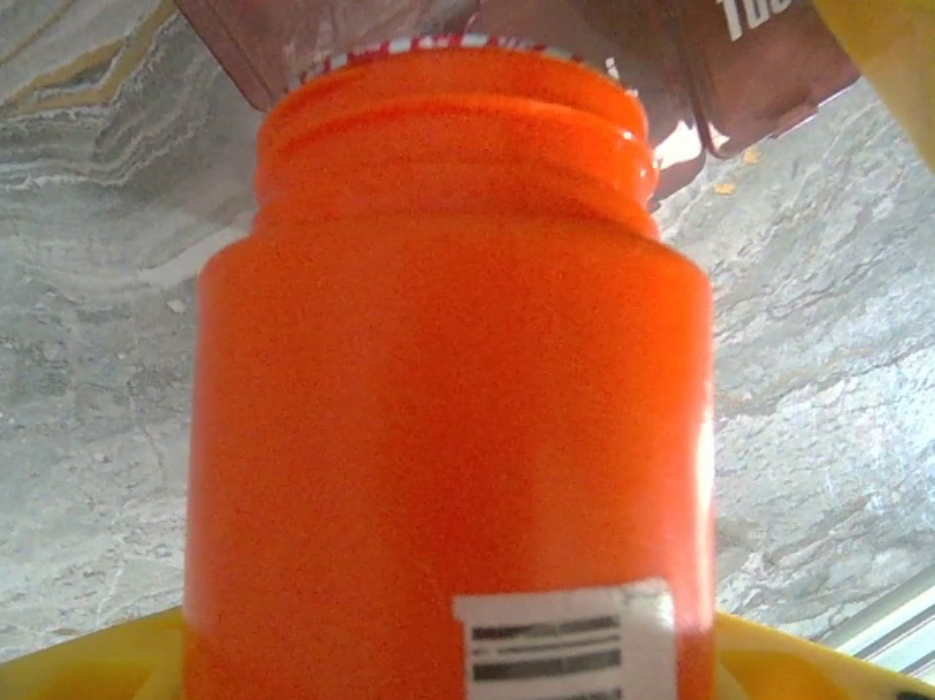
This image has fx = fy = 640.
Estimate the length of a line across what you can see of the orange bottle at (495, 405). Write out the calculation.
Actual span ≈ 5.6 cm
Opposite edges: (194, 405), (712, 405)
Span in pixels = 712 − 194 = 518 px
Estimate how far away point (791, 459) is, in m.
0.171
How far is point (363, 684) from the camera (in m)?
0.056
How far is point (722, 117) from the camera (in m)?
0.096
